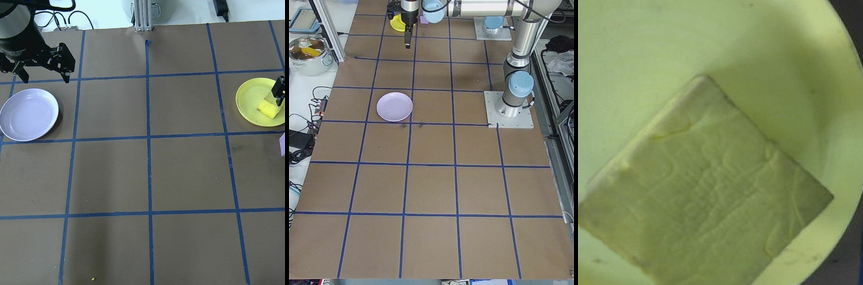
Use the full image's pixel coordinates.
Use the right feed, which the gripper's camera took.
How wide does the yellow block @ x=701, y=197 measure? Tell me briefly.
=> Just about 0.065 m.
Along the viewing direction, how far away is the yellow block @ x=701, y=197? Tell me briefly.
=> Close to 0.153 m.
